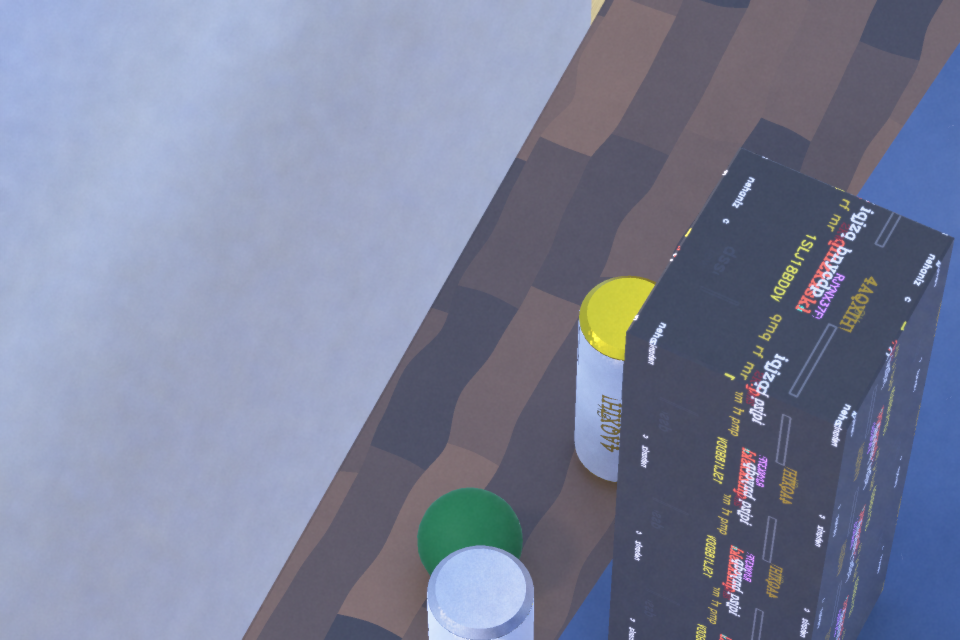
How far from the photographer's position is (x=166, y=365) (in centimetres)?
214.0

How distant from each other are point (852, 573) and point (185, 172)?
1106 millimetres

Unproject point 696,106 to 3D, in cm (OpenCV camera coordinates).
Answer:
(12.9, -12.7, 194.8)

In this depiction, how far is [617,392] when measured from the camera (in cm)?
172.4

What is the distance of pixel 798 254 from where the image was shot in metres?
0.897

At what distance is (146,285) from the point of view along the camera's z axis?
6.722ft

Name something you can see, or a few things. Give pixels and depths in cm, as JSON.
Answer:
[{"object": "ball", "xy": [467, 525], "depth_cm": 172.8}]

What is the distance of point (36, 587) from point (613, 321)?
0.526m

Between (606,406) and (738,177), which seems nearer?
(738,177)

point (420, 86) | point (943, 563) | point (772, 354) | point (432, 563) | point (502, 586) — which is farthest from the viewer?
point (420, 86)

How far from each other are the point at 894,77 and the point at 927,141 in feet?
2.618

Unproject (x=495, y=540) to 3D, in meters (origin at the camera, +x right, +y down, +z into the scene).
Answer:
(0.008, 0.117, 1.730)

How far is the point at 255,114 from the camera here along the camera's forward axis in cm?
212.4

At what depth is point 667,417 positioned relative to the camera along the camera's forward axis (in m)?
0.908

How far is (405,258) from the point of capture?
8.480ft

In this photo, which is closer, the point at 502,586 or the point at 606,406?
the point at 502,586

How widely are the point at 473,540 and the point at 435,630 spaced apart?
10.9 centimetres

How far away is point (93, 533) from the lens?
212.5 cm
